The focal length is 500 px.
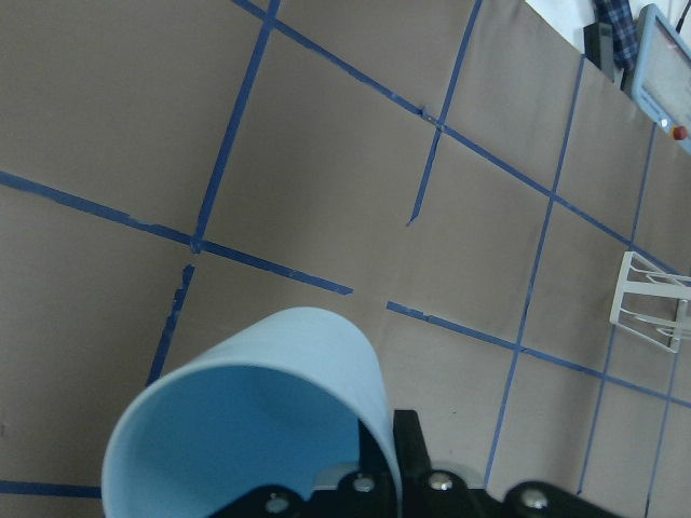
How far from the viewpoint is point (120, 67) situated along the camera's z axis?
0.434 meters

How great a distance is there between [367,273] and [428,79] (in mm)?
254

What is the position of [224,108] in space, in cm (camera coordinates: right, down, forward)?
(-12.1, -14.8, 48.5)

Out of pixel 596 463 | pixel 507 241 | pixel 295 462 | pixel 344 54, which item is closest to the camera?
pixel 295 462

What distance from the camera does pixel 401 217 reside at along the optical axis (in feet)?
1.994

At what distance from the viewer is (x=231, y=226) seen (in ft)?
1.622

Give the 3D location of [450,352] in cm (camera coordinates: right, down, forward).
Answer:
(13.5, 12.1, 66.2)

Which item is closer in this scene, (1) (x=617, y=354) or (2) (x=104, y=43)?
(2) (x=104, y=43)

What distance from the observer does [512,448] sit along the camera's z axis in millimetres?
738

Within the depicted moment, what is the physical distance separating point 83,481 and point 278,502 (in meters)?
0.419

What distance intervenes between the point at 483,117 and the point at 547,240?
0.722 ft

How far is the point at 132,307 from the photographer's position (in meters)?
0.449

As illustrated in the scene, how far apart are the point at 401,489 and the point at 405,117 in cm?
53.7

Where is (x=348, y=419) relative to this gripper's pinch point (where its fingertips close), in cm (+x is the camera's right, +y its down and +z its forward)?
(-1.3, 1.0, 5.4)

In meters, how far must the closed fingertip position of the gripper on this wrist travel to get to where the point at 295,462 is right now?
0.061

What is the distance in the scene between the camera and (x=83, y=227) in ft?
1.395

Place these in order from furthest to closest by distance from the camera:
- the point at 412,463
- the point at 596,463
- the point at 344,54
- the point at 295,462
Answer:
1. the point at 596,463
2. the point at 344,54
3. the point at 295,462
4. the point at 412,463

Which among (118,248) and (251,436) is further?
(118,248)

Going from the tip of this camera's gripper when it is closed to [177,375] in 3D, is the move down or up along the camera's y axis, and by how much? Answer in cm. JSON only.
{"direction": "up", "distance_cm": 2.5}

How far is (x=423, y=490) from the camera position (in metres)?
0.110

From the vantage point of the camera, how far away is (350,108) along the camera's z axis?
562 mm

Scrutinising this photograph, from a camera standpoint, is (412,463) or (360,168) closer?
(412,463)

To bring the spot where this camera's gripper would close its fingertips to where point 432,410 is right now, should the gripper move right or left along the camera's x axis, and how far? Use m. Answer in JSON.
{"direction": "right", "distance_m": 0.096}

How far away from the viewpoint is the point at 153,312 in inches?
18.07

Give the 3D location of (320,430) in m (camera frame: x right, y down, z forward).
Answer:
(-0.012, 0.074, 0.218)

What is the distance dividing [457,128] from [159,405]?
570 millimetres

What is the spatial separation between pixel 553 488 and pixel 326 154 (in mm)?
475
